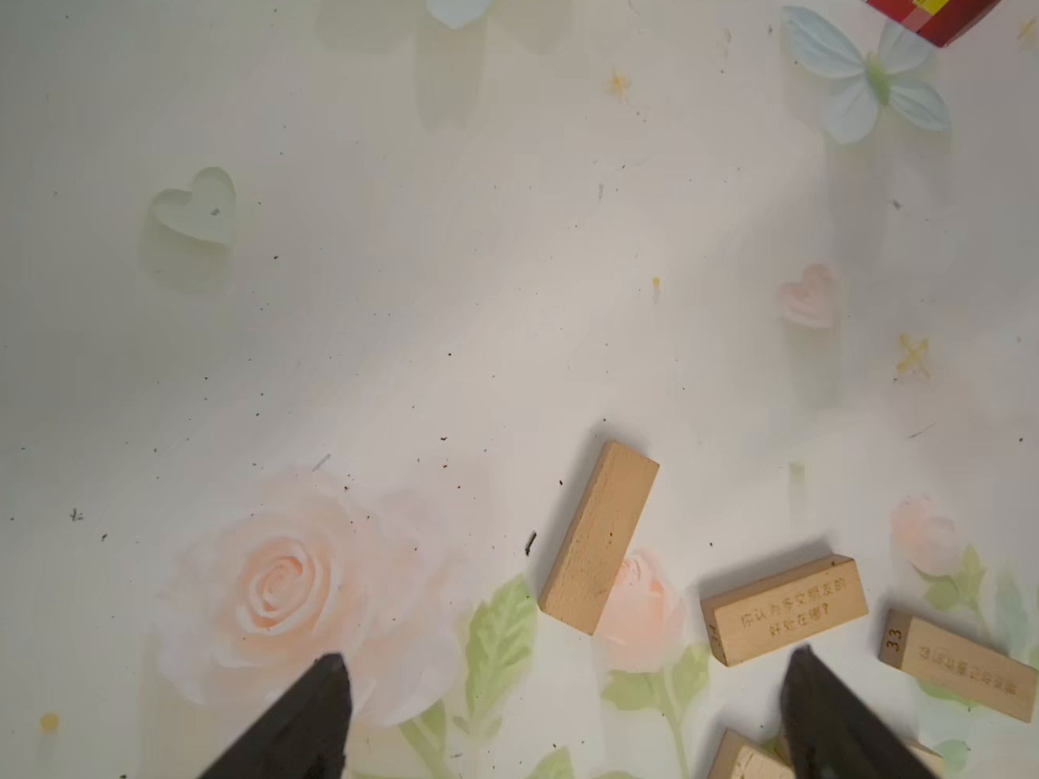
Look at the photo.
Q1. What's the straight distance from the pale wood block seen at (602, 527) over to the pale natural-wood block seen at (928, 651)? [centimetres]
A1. 17.0

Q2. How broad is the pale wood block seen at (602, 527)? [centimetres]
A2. 2.7

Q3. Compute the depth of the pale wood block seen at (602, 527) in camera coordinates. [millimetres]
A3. 238

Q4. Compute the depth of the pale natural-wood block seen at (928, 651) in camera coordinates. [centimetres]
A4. 25.5

